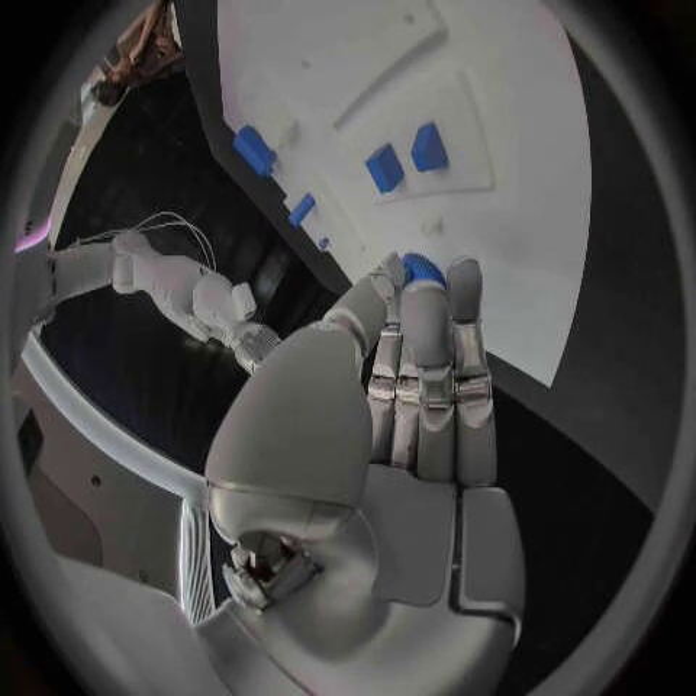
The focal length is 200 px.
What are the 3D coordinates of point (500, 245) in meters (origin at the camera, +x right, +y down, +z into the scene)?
(0.098, -0.053, 0.099)

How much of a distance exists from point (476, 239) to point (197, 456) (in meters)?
2.115

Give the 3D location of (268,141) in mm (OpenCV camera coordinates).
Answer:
(-93, -190, 168)

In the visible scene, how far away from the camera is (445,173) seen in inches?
3.38

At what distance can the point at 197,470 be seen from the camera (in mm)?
1419

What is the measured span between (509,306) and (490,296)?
0.058 feet

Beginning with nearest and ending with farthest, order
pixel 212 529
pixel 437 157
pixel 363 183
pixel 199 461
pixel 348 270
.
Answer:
pixel 437 157 < pixel 363 183 < pixel 348 270 < pixel 212 529 < pixel 199 461

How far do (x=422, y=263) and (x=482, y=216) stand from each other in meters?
0.080

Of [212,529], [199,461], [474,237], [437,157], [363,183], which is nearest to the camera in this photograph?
[437,157]

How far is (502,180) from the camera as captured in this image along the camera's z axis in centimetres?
6.9

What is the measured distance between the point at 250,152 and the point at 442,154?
0.249m

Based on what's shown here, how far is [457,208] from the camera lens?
0.105 m

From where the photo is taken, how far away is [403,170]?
0.106 metres

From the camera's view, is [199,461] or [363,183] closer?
[363,183]

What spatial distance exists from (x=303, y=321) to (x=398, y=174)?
1.064 meters

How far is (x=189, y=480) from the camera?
1.272 m

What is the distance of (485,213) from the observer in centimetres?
9.2

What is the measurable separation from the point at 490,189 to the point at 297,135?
0.605 ft

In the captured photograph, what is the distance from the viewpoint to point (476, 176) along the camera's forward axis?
74 millimetres

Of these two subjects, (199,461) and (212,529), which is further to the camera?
(199,461)

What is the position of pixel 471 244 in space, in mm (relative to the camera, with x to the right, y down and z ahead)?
(87, -60, 118)

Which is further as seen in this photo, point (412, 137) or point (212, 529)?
point (212, 529)

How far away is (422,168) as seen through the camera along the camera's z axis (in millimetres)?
79
